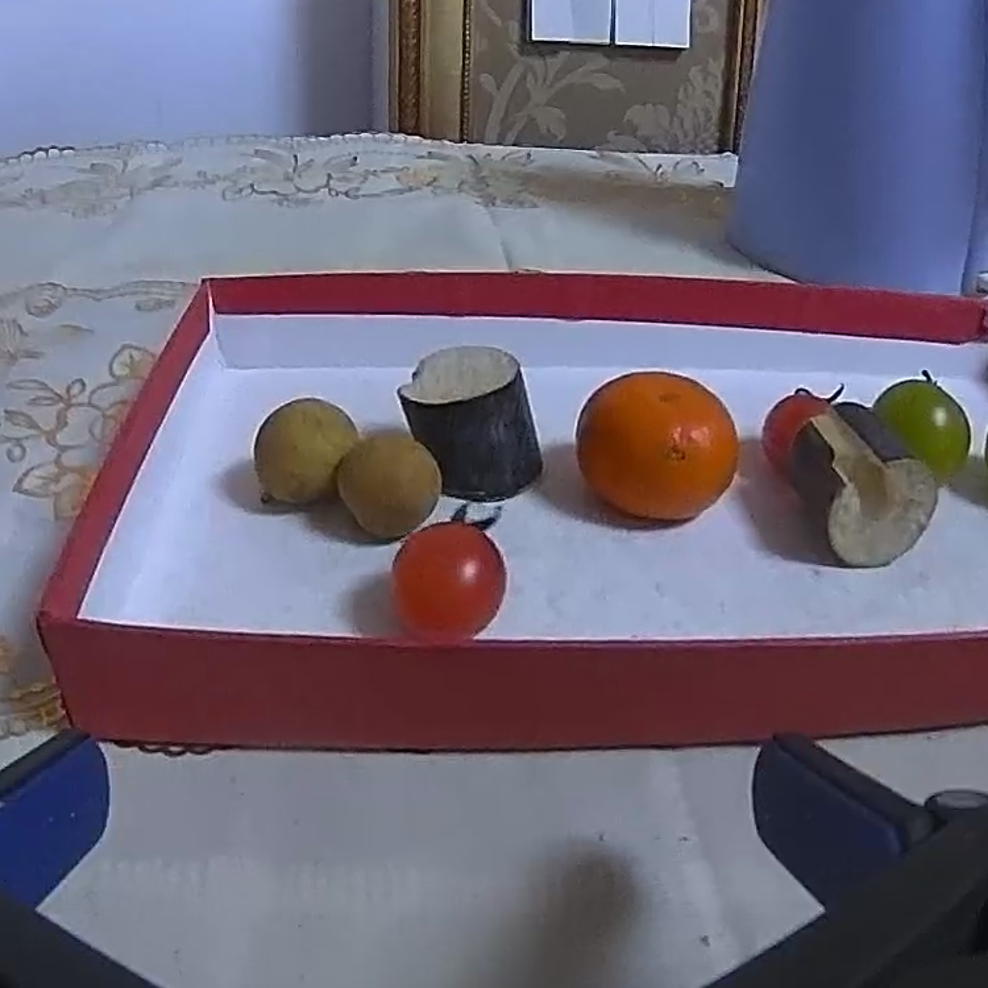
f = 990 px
Q: If objects are stored in an array ordered by image column, with index 0 at the left, which gets the last index: the orange at (654, 438) or the blue kettle?
A: The blue kettle.
Q: Suppose someone at the camera is told the blue kettle is leftward of the orange at (654, 438). Were they told the truth?
A: No.
